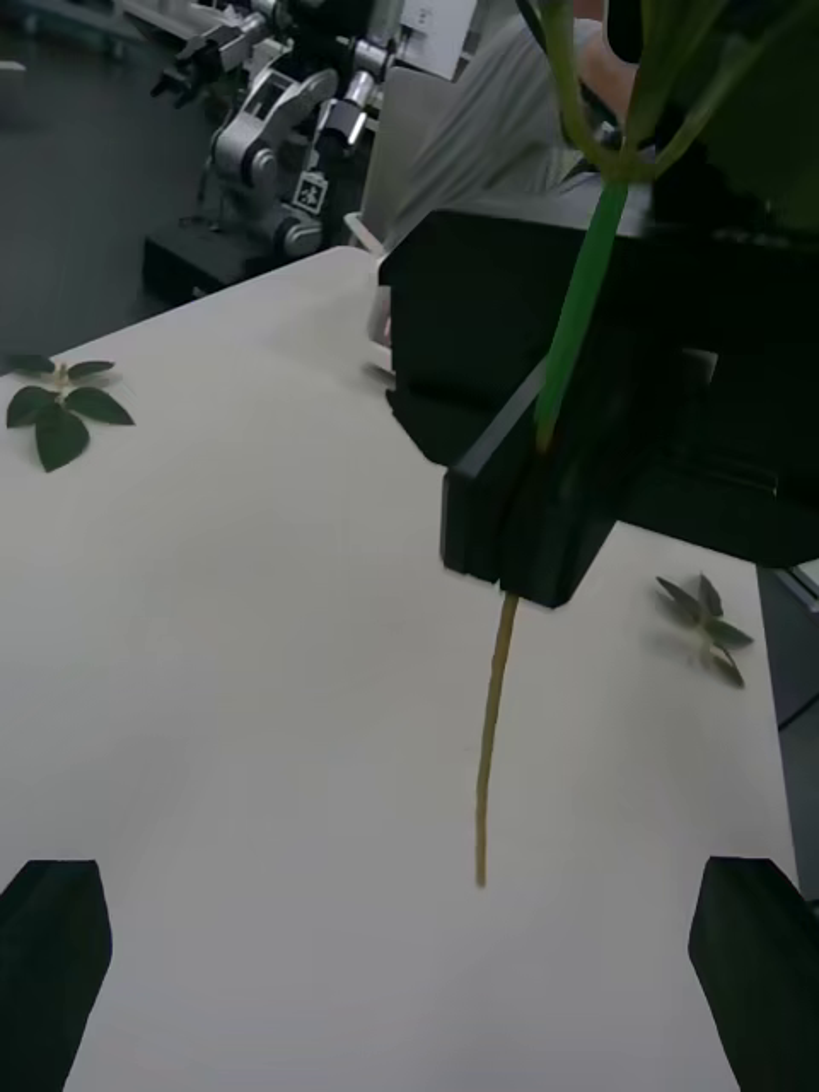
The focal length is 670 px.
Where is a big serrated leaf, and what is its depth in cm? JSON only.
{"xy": [92, 403], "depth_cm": 57.1}
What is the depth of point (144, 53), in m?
4.746
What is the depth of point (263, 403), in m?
0.675
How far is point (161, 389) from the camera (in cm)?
63.1
